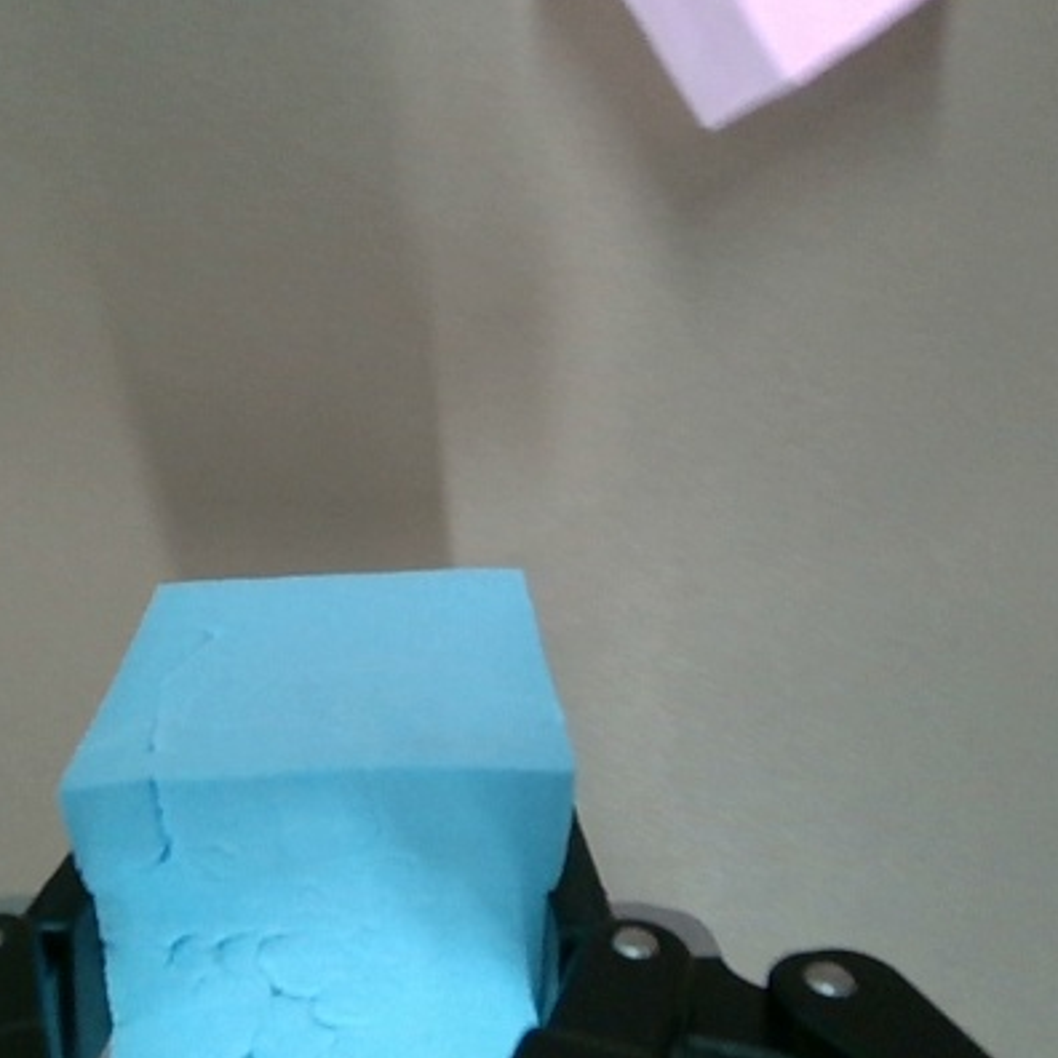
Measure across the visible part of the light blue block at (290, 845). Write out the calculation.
True size ≈ 5.6 cm
Opposite edges: (76, 845), (565, 845)
Size in the image = 565 − 76 = 489 px
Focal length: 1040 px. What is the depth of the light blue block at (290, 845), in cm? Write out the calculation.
Depth = focal length × true size ÷ size in the image = 1040 × 5.6 ÷ 489 = 11.9 cm
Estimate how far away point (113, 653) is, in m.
0.26
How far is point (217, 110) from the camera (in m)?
0.23
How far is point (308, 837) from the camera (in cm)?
11.7
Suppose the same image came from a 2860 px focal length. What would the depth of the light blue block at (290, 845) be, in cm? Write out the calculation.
Depth = focal length × true size ÷ size in the image = 2860 × 5.6 ÷ 489 = 32.8 cm
